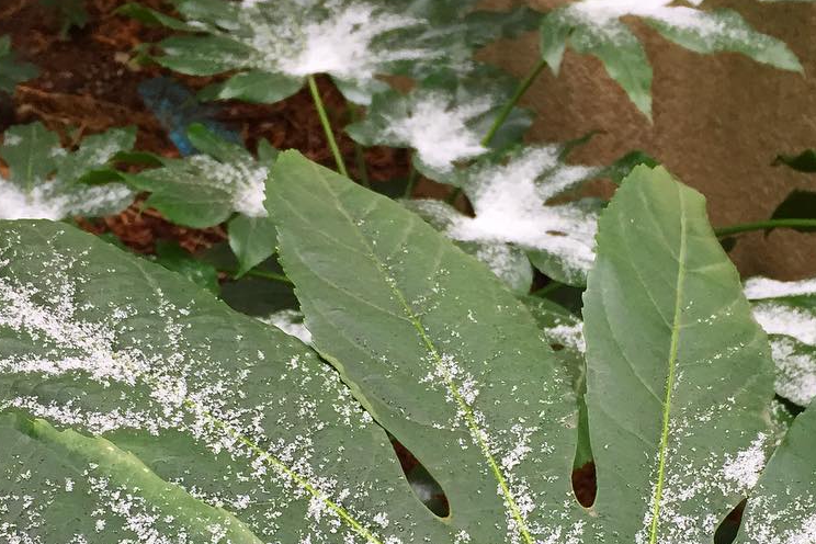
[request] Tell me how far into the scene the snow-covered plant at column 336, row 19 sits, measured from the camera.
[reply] Maybe 1.083 m.
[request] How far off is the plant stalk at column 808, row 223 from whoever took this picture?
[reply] About 0.935 m from the camera.
